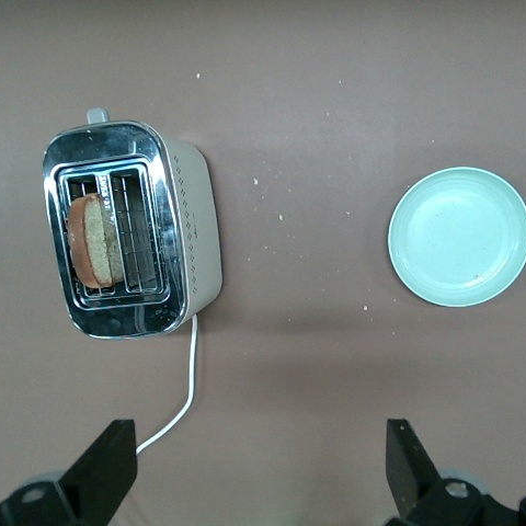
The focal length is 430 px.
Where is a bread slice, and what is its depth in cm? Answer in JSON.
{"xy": [92, 236], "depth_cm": 45.1}
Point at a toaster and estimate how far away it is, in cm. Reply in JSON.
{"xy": [150, 180], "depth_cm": 46.8}
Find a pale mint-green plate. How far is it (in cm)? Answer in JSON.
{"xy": [459, 230], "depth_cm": 61.1}
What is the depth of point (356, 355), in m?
0.659
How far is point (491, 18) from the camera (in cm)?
57.6
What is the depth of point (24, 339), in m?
0.712
